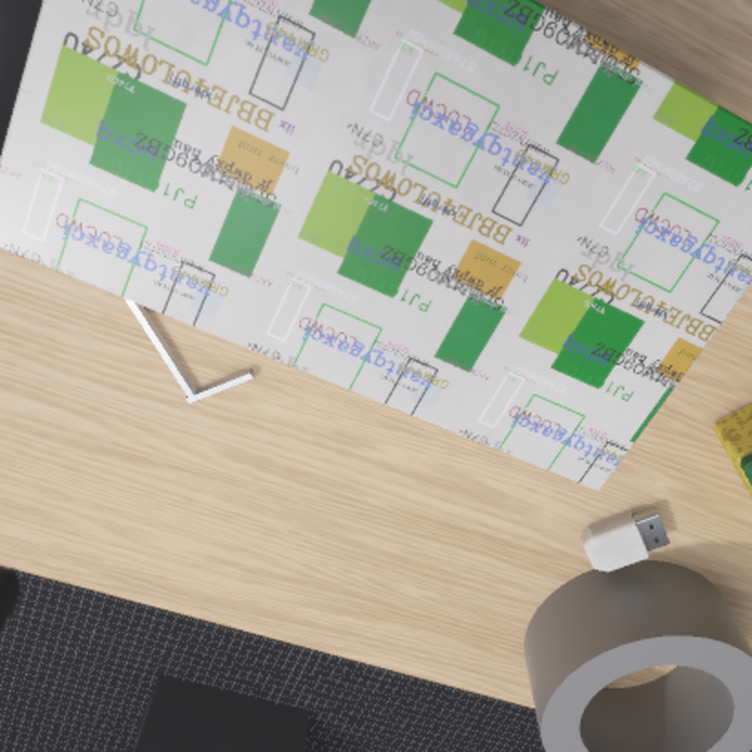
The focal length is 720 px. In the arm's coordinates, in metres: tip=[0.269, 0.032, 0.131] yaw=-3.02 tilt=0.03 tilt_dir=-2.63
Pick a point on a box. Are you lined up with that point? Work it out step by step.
Box: at (380, 165)
Where the gripper would land: (388, 224)
Error right in the picture ~ -0.003 m
Error up in the picture ~ 0.016 m
Picture right, in the arm's axes = (cos(yaw), sin(yaw)) = (cos(-3.02), sin(-3.02)) = (-0.993, -0.121)
Picture up, in the arm's axes = (-sin(yaw), cos(yaw)) = (0.121, -0.993)
Move = error right * picture right + error up * picture up = -0.003 * (-0.993, -0.121) + 0.016 * (0.121, -0.993) = (0.005, -0.016) m
Target = tip + move = (0.269, 0.032) + (0.005, -0.016) = (0.274, 0.016) m
Length of the move = sqrt(0.005**2 + (-0.016)**2) = 0.017 m
Lined up (within 0.02 m)? 0.017 < 0.02, so yes
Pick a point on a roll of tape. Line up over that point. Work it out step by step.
Roll of tape: at (639, 634)
Where the gripper would land: (388, 224)
Error right in the picture ~ 0.118 m
Error up in the picture ~ -0.209 m
Picture right, in the arm's axes = (cos(yaw), sin(yaw)) = (cos(-3.02), sin(-3.02)) = (-0.993, -0.121)
Picture up, in the arm's axes = (-sin(yaw), cos(yaw)) = (0.121, -0.993)
Move = error right * picture right + error up * picture up = 0.118 * (-0.993, -0.121) + (-0.209) * (0.121, -0.993) = (-0.142, 0.193) m
Target = tip + move = (0.269, 0.032) + (-0.142, 0.193) = (0.127, 0.225) m
Length of the move = sqrt((-0.142)**2 + 0.193**2) = 0.240 m
Lined up before the move (within 0.02 m)? 0.240 >= 0.02, so no
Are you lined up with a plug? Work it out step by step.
Plug: at (623, 539)
Where the gripper would land: (388, 224)
Error right in the picture ~ 0.117 m
Error up in the picture ~ -0.183 m
Picture right, in the arm's axes = (cos(yaw), sin(yaw)) = (cos(-3.02), sin(-3.02)) = (-0.993, -0.121)
Picture up, in the arm's axes = (-sin(yaw), cos(yaw)) = (0.121, -0.993)
Move = error right * picture right + error up * picture up = 0.117 * (-0.993, -0.121) + (-0.183) * (0.121, -0.993) = (-0.138, 0.168) m
Target = tip + move = (0.269, 0.032) + (-0.138, 0.168) = (0.131, 0.200) m
Length of the move = sqrt((-0.138)**2 + 0.168**2) = 0.217 m
Lined up (within 0.02 m)? 0.217 >= 0.02, so no
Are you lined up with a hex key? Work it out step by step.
Hex key: at (176, 364)
Where the gripper would land: (388, 224)
Error right in the picture ~ -0.091 m
Error up in the picture ~ -0.091 m
Picture right, in the arm's axes = (cos(yaw), sin(yaw)) = (cos(-3.02), sin(-3.02)) = (-0.993, -0.121)
Picture up, in the arm's axes = (-sin(yaw), cos(yaw)) = (0.121, -0.993)
Move = error right * picture right + error up * picture up = -0.091 * (-0.993, -0.121) + (-0.091) * (0.121, -0.993) = (0.079, 0.101) m
Target = tip + move = (0.269, 0.032) + (0.079, 0.101) = (0.348, 0.133) m
Length of the move = sqrt(0.079**2 + 0.101**2) = 0.128 m
Lined up (within 0.02 m)? 0.128 >= 0.02, so no
